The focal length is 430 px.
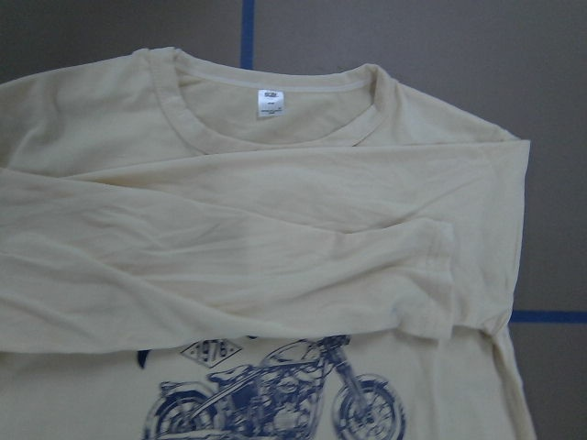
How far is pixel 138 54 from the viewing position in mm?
327

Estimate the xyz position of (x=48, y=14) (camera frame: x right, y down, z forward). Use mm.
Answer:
(-186, -158, 321)

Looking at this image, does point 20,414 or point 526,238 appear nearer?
point 20,414

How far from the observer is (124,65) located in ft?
1.058

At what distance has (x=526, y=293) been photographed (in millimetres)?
346

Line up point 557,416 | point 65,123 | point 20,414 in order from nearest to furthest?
point 20,414 → point 65,123 → point 557,416

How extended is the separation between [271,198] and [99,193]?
0.121 metres

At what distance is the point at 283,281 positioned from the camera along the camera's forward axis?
308 millimetres

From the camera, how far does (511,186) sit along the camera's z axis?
0.365 metres

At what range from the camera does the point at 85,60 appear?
31.9 cm

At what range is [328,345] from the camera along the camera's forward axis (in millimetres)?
304

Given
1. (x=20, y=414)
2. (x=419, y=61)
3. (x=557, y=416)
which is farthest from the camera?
(x=419, y=61)

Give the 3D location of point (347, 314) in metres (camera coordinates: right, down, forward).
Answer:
(0.038, 0.065, 0.302)

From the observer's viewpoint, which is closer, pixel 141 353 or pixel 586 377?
pixel 141 353

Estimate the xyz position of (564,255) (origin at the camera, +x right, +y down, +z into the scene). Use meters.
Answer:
(0.229, 0.028, 0.361)

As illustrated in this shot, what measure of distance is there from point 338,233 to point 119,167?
16.7cm

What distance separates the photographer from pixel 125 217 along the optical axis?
0.974 feet

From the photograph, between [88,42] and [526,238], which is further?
[526,238]

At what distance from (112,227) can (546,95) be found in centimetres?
39.5

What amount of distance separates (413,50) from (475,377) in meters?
0.278

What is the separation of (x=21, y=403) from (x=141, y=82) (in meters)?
0.231

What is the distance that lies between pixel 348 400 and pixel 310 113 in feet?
0.718

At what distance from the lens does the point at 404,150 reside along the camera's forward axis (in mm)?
354
